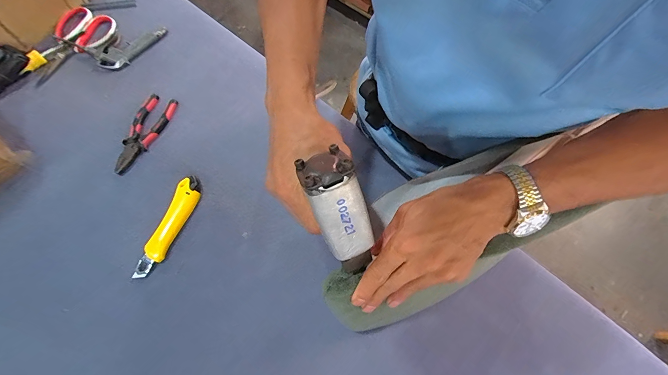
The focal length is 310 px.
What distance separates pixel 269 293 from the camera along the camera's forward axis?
0.462m

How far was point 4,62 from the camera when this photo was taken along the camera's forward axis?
0.530 m

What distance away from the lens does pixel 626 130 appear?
0.265m

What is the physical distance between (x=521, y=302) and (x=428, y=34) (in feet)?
1.400

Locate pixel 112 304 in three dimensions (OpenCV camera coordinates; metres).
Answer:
(-0.317, 0.168, 0.445)

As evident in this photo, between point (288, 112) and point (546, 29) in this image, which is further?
point (288, 112)

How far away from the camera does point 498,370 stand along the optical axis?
436 mm

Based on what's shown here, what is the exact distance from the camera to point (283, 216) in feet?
1.648

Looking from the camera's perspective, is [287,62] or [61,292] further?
[61,292]

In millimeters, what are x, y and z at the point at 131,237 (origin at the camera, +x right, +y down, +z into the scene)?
(-309, 76, 475)

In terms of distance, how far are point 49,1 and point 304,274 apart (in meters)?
0.703

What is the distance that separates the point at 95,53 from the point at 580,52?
0.727m

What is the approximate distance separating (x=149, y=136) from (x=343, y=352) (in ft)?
1.536

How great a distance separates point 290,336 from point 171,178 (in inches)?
12.31

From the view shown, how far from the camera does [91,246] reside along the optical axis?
0.466 m

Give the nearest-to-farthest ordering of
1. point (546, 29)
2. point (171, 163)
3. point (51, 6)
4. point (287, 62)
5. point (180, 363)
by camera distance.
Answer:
point (546, 29)
point (287, 62)
point (180, 363)
point (171, 163)
point (51, 6)

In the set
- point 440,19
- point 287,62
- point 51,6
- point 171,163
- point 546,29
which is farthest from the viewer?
point 51,6

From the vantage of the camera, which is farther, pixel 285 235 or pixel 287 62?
pixel 285 235

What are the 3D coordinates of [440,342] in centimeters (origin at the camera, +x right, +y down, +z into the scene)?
(15.5, 22.5, 44.9)

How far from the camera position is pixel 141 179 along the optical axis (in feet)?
1.680

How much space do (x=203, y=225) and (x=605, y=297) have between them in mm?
1508

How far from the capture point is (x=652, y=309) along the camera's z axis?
3.996ft

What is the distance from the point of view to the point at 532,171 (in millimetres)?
274
